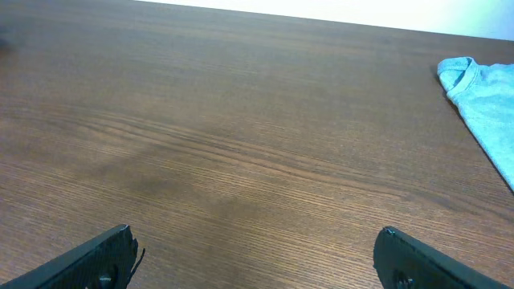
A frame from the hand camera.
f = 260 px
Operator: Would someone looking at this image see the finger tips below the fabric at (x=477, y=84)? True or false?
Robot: True.
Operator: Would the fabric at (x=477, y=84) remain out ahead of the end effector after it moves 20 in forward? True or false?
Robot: false
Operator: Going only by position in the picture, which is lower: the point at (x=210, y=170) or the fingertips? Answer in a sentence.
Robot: The fingertips are lower in the picture.
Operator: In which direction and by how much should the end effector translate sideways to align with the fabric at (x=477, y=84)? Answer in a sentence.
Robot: In the left-right direction, the fabric at (x=477, y=84) is displaced from the claw by 12.5 in right.
